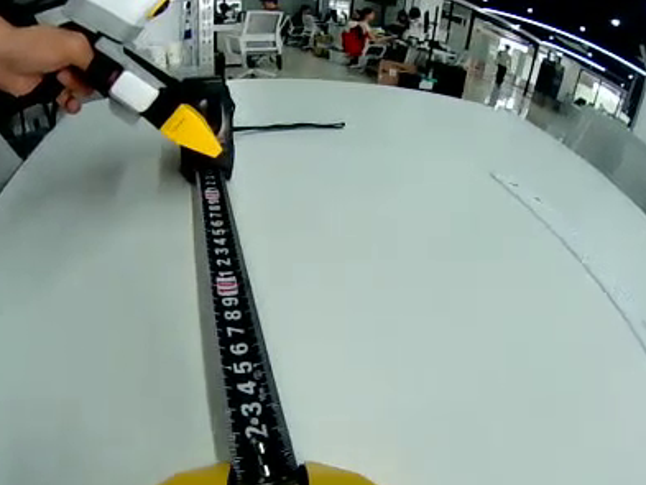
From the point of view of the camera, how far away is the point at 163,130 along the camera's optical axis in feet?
0.741

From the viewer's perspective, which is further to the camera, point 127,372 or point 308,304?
point 308,304

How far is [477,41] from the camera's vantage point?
4.687m

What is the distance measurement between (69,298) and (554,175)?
2.237ft

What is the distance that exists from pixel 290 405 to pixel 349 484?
0.069 meters

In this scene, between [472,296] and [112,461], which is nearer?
[112,461]

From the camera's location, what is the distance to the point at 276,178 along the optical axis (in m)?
0.310

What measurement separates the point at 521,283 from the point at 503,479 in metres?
0.161

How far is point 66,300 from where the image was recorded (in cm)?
17.0

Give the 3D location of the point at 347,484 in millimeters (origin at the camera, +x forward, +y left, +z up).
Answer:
(81, -9, -67)

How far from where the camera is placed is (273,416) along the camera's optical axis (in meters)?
0.120

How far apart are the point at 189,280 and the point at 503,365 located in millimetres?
198

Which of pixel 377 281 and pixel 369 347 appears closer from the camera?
pixel 369 347

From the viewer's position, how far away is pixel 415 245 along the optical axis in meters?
0.257

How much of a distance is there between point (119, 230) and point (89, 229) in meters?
0.028

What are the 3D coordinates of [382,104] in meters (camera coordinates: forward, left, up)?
(0.598, -0.113, 0.254)

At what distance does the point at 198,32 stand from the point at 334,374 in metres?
1.150

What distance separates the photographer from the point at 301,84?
2.136 ft

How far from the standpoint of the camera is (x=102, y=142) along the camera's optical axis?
364mm

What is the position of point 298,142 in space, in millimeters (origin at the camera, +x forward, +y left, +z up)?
(386, 25, 115)

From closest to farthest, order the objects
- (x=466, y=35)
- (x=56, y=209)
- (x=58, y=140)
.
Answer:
(x=56, y=209) < (x=58, y=140) < (x=466, y=35)

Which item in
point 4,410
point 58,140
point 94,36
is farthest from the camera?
point 58,140

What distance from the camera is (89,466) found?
0.330 feet
